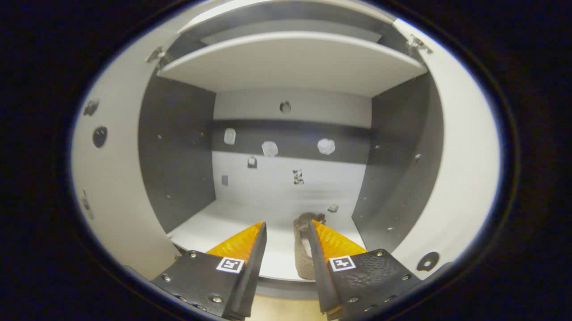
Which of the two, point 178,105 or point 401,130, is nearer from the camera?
point 401,130

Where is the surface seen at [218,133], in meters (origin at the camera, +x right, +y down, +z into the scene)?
(-0.221, -0.109, 0.416)

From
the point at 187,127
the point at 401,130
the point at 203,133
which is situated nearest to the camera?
the point at 401,130

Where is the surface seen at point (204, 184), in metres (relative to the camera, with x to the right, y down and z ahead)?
(-0.267, 0.079, 0.408)

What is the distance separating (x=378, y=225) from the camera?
246mm

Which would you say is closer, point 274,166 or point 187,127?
point 187,127

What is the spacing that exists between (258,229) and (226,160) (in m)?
0.359

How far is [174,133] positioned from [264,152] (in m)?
0.258

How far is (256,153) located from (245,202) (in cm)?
19.9

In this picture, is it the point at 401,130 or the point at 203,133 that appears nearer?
the point at 401,130

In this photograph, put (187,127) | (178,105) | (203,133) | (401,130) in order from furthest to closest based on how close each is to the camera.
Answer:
(203,133)
(187,127)
(178,105)
(401,130)

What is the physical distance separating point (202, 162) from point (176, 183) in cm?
12.8

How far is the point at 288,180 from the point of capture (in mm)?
420

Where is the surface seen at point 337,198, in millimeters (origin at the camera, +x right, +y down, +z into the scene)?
(154, 122, 413)

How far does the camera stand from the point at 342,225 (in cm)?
37.2

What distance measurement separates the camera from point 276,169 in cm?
41.7

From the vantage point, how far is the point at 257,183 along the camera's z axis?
0.436 m

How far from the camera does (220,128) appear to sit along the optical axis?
1.349 ft

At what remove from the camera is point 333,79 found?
0.261 m

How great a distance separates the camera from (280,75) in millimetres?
265

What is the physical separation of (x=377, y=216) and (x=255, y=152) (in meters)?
0.377

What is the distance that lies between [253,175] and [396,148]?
39.1cm

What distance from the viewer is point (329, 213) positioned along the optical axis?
0.427 m
